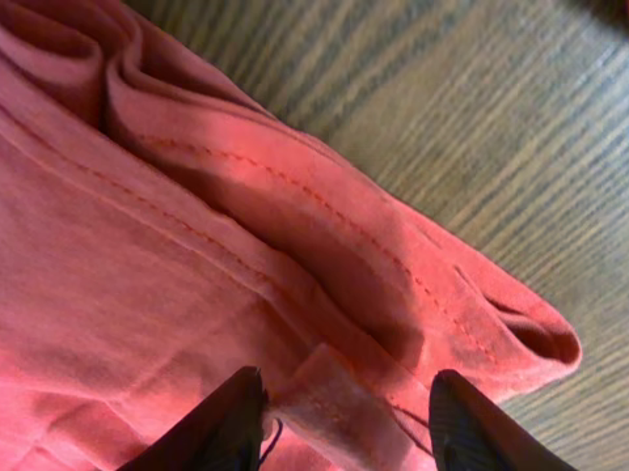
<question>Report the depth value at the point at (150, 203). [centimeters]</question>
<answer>The point at (150, 203) sits about 8.7 cm away.</answer>
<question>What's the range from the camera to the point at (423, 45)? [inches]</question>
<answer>That's 3.0 in.</answer>
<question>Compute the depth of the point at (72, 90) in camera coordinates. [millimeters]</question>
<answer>The point at (72, 90) sits about 75 mm away.</answer>
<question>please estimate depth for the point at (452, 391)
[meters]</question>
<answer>Roughly 0.078 m from the viewpoint.</answer>
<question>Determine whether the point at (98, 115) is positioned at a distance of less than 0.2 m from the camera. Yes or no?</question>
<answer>Yes</answer>
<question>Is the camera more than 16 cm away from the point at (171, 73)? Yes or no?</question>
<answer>No</answer>
